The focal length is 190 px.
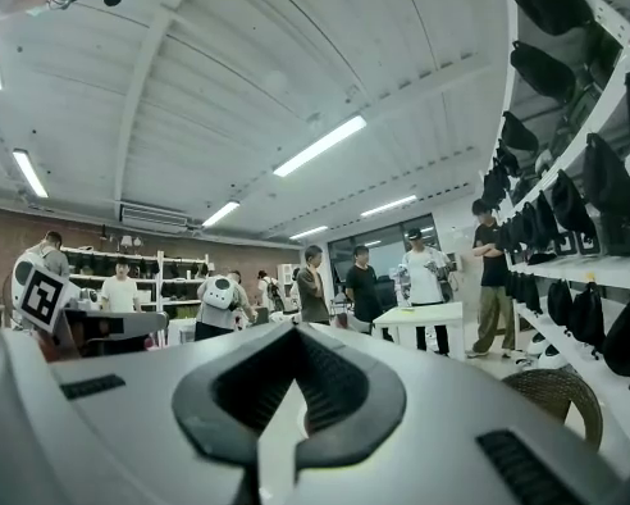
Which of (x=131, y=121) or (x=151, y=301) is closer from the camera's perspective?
(x=131, y=121)

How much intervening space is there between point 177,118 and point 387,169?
313.8 centimetres

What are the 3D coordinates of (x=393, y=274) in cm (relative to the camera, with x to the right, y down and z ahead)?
(209.5, 61.8, 502.4)

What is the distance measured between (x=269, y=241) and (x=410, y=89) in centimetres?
498.2

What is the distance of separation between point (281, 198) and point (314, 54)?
2663mm

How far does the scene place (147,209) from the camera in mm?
2810

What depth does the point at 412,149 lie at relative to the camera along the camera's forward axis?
99.74 inches

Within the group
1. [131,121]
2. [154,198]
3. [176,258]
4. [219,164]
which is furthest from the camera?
[176,258]

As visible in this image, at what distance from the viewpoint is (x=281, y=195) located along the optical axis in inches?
138.24

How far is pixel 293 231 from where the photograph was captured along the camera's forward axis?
529.6cm

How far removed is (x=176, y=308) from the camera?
3172 millimetres

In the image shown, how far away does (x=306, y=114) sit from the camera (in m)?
1.739

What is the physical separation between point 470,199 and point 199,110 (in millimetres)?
5476

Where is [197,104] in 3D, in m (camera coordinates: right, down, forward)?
(-1.110, -1.401, 1.331)

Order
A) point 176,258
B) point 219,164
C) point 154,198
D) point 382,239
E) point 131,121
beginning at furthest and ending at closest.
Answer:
point 382,239 > point 176,258 > point 154,198 > point 219,164 > point 131,121

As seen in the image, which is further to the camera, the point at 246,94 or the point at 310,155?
the point at 310,155

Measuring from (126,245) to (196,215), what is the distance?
1623mm

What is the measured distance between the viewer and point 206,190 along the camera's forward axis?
9.466 feet

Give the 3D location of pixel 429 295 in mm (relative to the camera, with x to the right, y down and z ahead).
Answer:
(1318, 512, 2079)

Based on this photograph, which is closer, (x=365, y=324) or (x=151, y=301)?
(x=365, y=324)

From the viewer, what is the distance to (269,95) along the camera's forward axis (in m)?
1.431

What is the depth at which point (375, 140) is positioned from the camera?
7.480 ft

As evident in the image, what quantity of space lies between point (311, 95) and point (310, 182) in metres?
1.720
